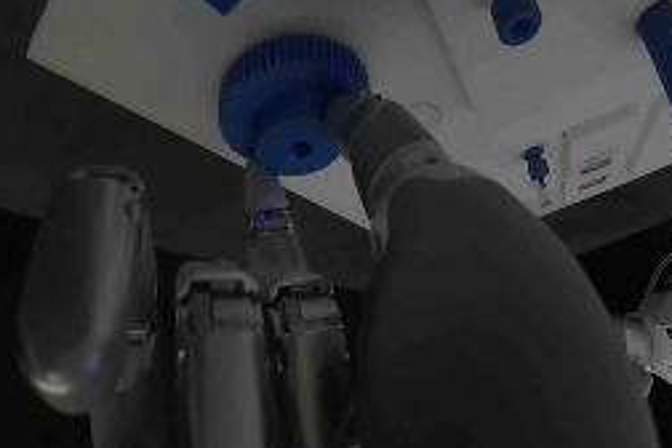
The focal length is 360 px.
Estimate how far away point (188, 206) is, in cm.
20.9
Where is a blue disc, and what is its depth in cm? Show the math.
Pixel: (276, 97)
Opposite edges: (226, 72), (324, 115)
Size in the image = √((324 - 226)² + (115 - 72)²) = 107 px
Actual size ≈ 3.6 cm
Depth = focal length × actual size / size in the image = 360 × 3.6 / 107 = 12.1 cm
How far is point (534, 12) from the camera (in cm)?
8.0
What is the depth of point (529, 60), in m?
0.119
